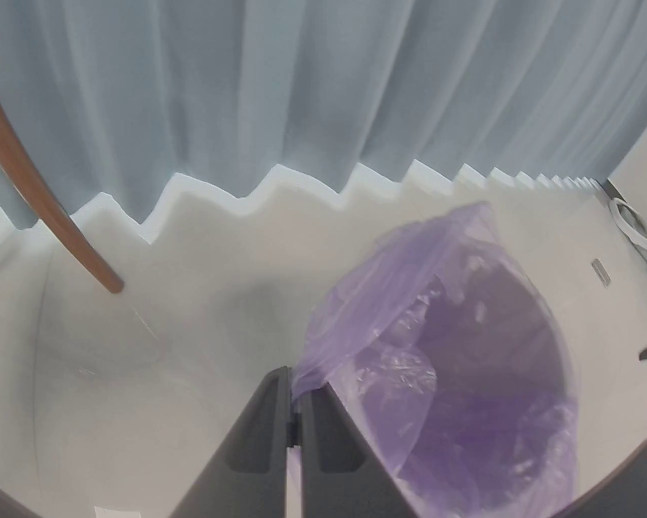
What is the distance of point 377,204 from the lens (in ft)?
1.969

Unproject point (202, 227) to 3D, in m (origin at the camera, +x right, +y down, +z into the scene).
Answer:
(-0.219, -0.055, 0.439)

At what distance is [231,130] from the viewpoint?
0.357 metres

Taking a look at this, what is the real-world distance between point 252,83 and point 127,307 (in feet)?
1.234

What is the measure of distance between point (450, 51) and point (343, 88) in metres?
0.208

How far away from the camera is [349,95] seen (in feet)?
1.245

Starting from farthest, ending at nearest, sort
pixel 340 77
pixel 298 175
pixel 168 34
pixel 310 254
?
1. pixel 298 175
2. pixel 310 254
3. pixel 340 77
4. pixel 168 34

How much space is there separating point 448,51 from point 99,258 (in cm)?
63.5

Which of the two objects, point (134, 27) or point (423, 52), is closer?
point (134, 27)

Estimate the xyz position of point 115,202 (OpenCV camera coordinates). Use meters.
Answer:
(-0.404, -0.104, 0.404)

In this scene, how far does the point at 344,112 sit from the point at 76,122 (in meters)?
0.440

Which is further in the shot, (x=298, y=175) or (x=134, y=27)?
(x=298, y=175)

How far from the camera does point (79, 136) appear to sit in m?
0.277

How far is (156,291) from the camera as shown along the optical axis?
0.356 metres

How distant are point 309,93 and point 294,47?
83 mm

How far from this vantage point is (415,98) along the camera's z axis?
440 mm

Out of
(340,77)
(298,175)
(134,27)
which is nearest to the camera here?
(134,27)

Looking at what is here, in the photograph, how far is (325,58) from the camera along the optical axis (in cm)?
34.4

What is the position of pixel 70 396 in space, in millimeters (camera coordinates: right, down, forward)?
(-335, 202, 236)

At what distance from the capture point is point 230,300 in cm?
38.7

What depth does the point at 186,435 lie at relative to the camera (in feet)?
0.896

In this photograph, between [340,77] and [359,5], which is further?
[340,77]

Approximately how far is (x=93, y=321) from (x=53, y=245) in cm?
18.9
